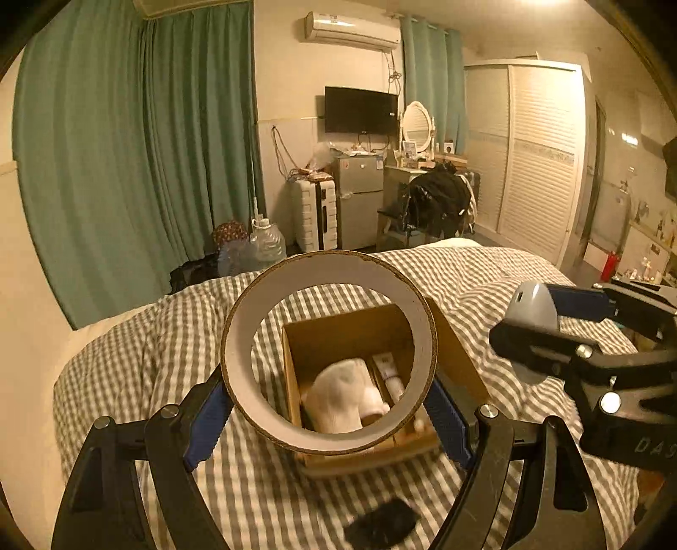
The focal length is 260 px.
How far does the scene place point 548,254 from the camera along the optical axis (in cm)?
181.4

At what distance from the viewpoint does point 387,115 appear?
201.8 centimetres

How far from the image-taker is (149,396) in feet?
0.99

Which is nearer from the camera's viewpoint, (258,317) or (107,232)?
(258,317)

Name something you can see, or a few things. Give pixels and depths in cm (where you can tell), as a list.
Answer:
- wide cardboard tape roll [271, 312]
- white rolled sock [345, 395]: 28.5 cm
- case [530, 309]: 9.4 cm
- open cardboard box [452, 351]: 31.5 cm

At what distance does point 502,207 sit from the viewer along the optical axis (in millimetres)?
2231

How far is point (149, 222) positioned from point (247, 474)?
1944 millimetres

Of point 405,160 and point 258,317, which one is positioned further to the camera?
point 405,160

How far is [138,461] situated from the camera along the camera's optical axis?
8.46 inches

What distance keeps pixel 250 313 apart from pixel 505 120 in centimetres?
305.0

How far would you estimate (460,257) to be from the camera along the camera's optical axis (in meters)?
0.67

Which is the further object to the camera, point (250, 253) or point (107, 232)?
point (250, 253)

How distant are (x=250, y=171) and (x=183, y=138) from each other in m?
0.69

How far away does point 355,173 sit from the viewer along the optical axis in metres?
1.90

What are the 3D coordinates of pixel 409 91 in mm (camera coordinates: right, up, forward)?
(814, 1989, 1955)

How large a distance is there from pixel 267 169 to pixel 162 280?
4.100 ft

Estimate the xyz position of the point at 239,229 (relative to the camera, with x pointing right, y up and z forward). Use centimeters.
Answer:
(-77.5, 52.7, 215.0)

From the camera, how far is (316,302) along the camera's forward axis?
0.51 meters
